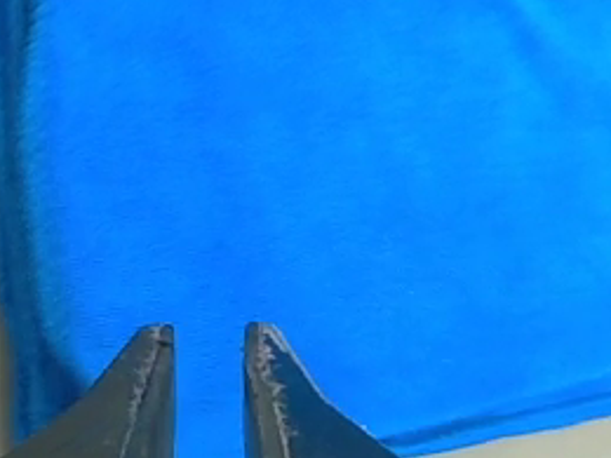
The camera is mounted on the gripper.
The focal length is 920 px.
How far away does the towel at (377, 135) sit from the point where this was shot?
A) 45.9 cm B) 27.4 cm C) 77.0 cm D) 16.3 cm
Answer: B
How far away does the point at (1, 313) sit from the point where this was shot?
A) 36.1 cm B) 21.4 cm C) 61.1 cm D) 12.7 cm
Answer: B
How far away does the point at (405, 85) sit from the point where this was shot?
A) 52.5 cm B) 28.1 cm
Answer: B
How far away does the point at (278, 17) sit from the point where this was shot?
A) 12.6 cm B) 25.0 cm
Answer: B
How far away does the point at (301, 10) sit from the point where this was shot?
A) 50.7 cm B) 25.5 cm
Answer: B
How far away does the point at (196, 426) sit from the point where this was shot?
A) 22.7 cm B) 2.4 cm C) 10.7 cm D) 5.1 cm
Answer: A
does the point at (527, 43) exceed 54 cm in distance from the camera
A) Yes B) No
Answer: B
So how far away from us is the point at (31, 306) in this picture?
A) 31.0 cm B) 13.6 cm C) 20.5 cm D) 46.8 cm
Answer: C
